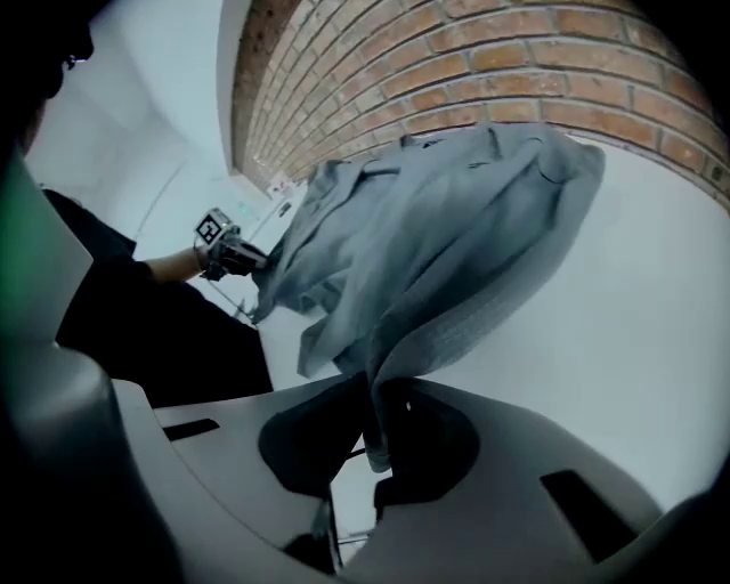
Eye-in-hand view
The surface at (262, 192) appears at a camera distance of 2064 mm.
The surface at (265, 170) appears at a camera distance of 731 mm.
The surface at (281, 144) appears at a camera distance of 764 mm.
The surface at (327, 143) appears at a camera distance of 605 mm.
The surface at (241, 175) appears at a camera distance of 1840 mm.
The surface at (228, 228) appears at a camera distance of 302 mm.
